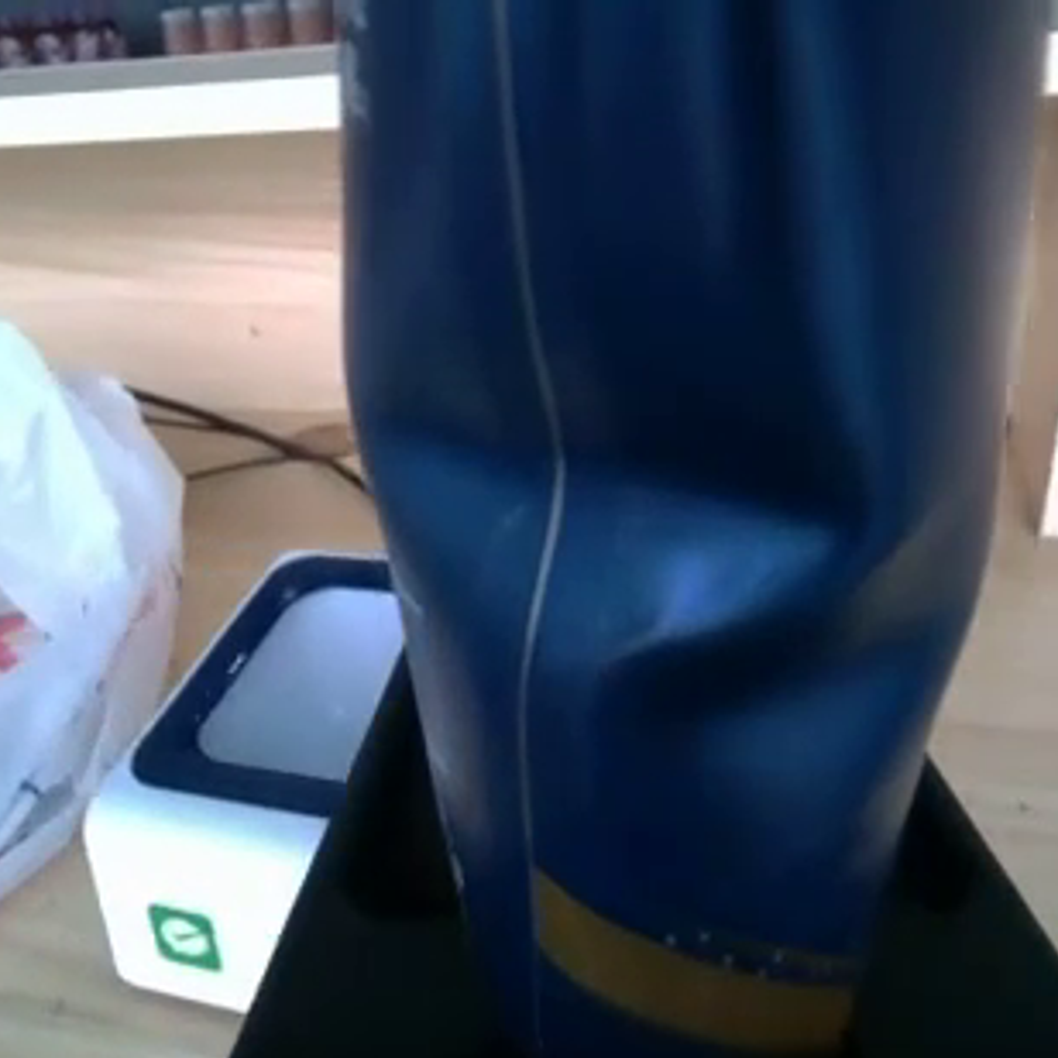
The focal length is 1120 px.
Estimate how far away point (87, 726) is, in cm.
33.1
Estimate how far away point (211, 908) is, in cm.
25.0
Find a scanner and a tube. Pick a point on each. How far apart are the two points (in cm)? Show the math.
Scanner: pixel (266, 808), depth: about 24.4 cm
Tube: pixel (699, 520), depth: about 5.1 cm
Offset in the image plane: about 8.0 cm
Depth offset = 24.4 - 5.1 = 19.3 cm
Distance = sqrt(offset in the image plane^2 + depth offset^2) = sqrt(8.0^2 + 19.3^2) = 20.9 cm
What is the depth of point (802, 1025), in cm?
6.6
